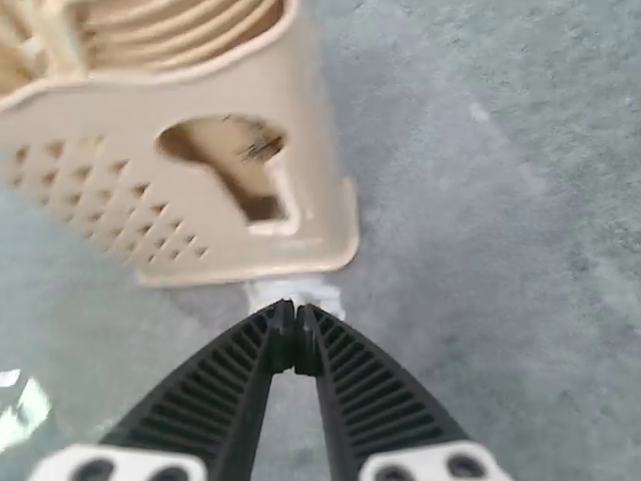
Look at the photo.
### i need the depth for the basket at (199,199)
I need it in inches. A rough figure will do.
8

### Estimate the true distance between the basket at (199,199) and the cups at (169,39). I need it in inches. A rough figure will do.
3

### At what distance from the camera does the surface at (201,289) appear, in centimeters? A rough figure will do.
28

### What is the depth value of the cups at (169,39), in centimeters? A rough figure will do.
13

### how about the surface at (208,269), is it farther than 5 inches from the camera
yep

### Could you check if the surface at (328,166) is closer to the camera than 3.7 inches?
nope

